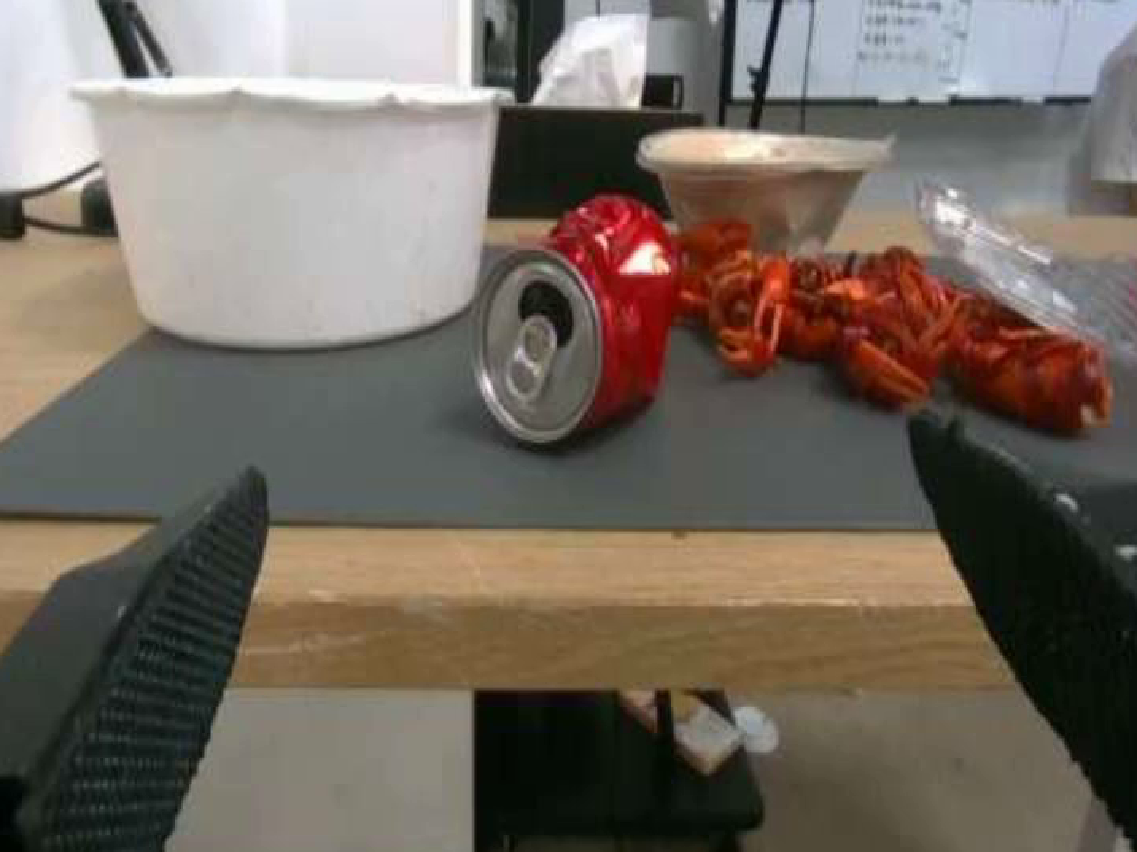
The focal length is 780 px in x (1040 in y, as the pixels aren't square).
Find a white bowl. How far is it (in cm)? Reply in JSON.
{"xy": [293, 212], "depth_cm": 34.2}
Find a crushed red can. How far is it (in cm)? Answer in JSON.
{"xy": [574, 312], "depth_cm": 27.0}
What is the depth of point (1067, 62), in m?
2.48
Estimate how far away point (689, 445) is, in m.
0.29
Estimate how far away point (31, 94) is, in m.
0.77
